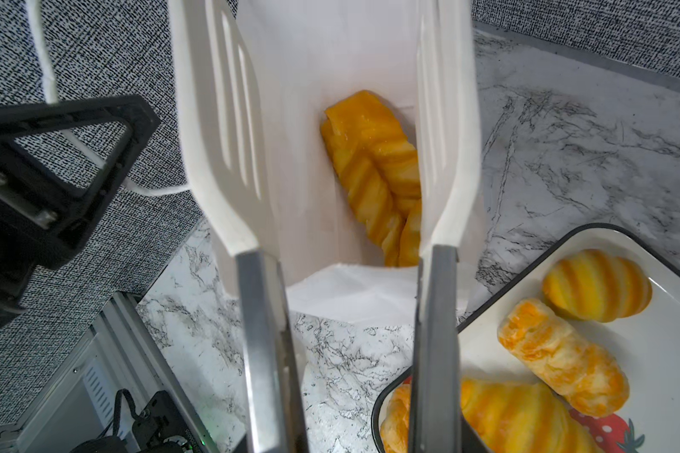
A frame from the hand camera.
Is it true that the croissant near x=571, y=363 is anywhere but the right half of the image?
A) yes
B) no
B
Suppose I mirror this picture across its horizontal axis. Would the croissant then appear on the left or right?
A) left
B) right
B
